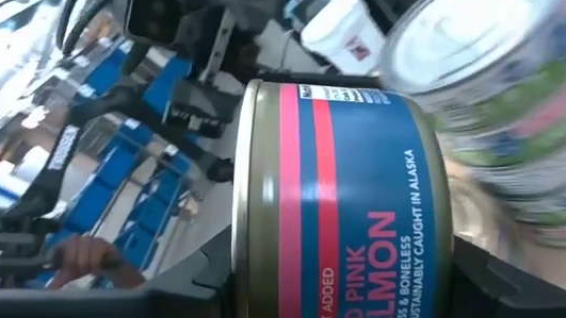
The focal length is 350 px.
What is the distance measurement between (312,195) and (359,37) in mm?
2474

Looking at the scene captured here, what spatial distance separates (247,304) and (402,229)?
34 millimetres

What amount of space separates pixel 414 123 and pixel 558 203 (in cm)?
14.4

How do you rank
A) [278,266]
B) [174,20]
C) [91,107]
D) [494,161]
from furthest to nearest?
[91,107] → [174,20] → [494,161] → [278,266]

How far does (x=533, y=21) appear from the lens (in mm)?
117

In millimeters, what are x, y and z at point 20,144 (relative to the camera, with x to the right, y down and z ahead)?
(-2731, -155, 3739)

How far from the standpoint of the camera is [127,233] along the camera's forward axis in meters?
3.668

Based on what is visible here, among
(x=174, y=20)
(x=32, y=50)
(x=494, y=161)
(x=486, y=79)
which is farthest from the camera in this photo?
(x=32, y=50)

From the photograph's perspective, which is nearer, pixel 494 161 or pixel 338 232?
pixel 338 232

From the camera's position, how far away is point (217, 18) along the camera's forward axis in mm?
296

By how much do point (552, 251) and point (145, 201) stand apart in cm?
407.1

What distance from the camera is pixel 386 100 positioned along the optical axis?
3.35 inches

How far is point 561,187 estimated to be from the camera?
0.159 meters

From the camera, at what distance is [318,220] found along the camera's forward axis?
6.7 centimetres

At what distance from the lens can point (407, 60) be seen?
0.521 feet

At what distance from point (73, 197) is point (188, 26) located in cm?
384.6

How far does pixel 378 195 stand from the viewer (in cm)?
6.9

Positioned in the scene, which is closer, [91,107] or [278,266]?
[278,266]

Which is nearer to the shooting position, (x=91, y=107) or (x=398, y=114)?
(x=398, y=114)

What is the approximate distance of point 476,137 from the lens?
0.488 ft

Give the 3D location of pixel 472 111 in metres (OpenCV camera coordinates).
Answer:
(0.079, -0.020, 0.138)

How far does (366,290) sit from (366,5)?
278.6cm

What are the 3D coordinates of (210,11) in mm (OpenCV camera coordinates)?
(-60, -124, 294)
